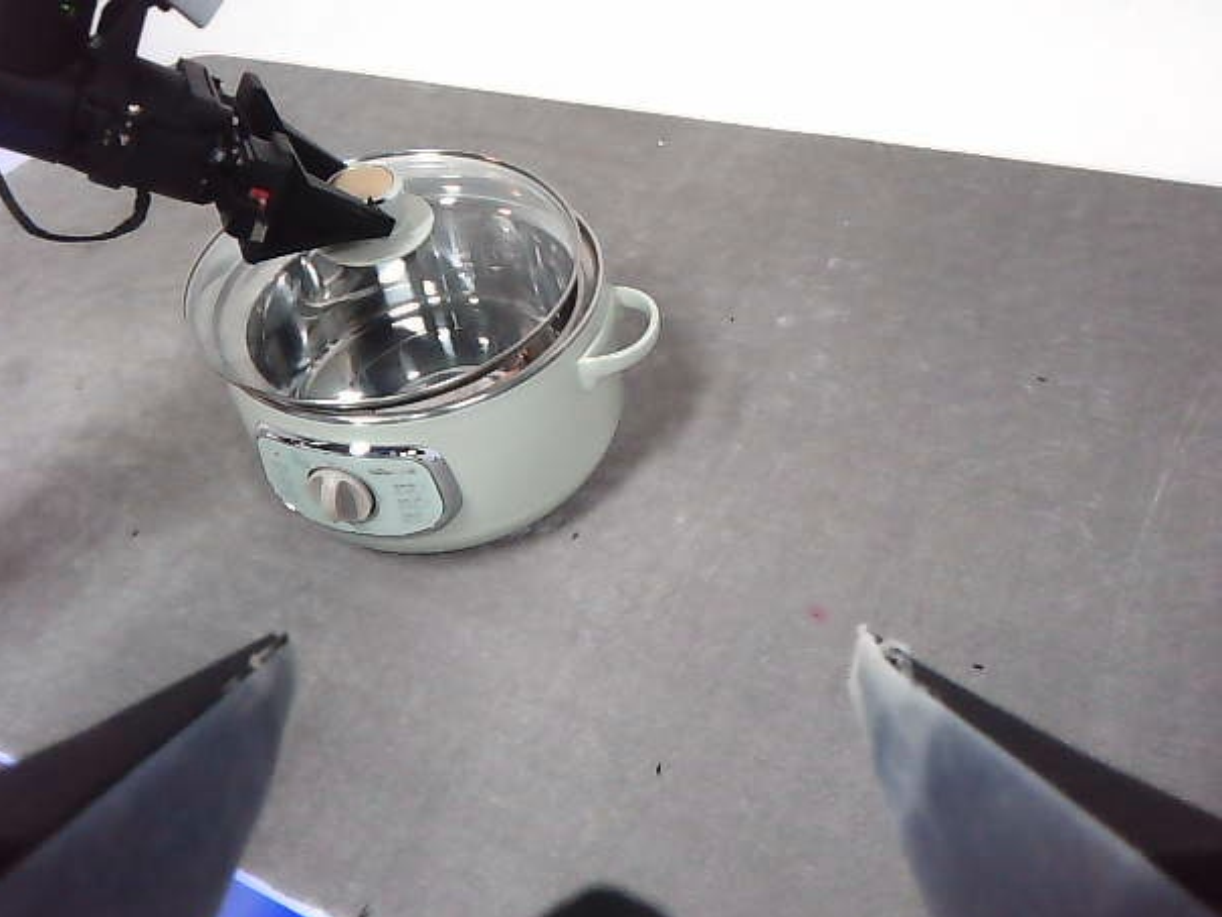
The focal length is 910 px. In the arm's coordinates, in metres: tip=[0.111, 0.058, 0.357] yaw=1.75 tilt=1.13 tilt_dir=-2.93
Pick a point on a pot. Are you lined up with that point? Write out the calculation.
Pot: pixel (518, 455)
Going straight down, the gripper lands: below the picture
Offset right in the picture ~ -0.056 m
Offset up in the picture ~ 0.292 m
Picture right, in the arm's axes = (cos(yaw), sin(yaw)) = (cos(1.75), sin(1.75)) = (-0.178, 0.984)
Picture up, in the arm's axes = (-sin(yaw), cos(yaw)) = (-0.984, -0.178)
Move = offset right * picture right + offset up * picture up = -0.056 * (-0.178, 0.984) + 0.292 * (-0.984, -0.178) = (-0.277, -0.107) m
New position = tip + move = (0.111, 0.058) + (-0.277, -0.107) = (-0.166, -0.049) m
Distance to move = sqrt((-0.277)**2 + (-0.107)**2) = 0.297 m
Lined up (within 0.02 m)? 0.297 >= 0.02, so no
